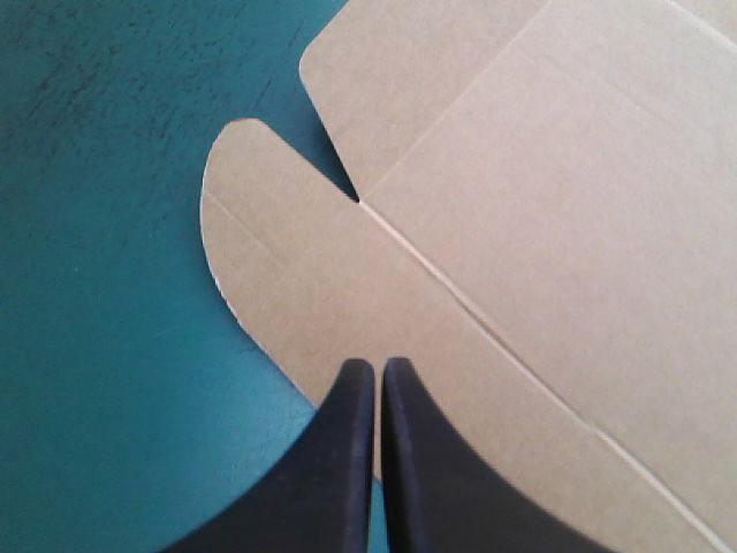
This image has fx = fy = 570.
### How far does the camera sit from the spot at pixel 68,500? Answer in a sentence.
The distance between the lens and the spot at pixel 68,500 is 29.9 cm.

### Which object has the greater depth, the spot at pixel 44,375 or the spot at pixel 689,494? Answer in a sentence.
Measured from the camera, the farther of the spot at pixel 44,375 and the spot at pixel 689,494 is the spot at pixel 44,375.

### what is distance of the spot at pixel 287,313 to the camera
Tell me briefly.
The spot at pixel 287,313 sits 32.6 cm from the camera.

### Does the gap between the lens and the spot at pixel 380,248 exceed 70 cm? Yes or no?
no

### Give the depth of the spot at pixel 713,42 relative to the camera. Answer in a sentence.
Relative to the camera, the spot at pixel 713,42 sits at a depth of 34.9 cm.

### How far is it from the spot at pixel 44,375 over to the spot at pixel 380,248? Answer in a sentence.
The distance separating the spot at pixel 44,375 and the spot at pixel 380,248 is roughly 20.2 cm.

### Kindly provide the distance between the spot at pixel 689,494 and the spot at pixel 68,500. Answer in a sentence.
The distance from the spot at pixel 689,494 to the spot at pixel 68,500 is 31.3 cm.

